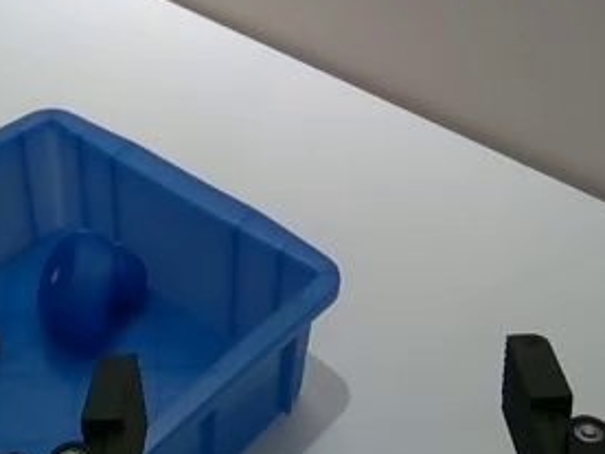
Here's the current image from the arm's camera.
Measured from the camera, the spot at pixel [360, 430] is 37.5 cm away.
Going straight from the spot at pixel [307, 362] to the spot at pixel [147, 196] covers 10.5 cm.
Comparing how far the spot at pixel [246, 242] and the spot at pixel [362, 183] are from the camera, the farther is the spot at pixel [362, 183].
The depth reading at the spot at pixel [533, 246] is 47.4 cm.
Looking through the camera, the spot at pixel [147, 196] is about 38.8 cm away.
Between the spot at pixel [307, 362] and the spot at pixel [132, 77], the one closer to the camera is the spot at pixel [307, 362].
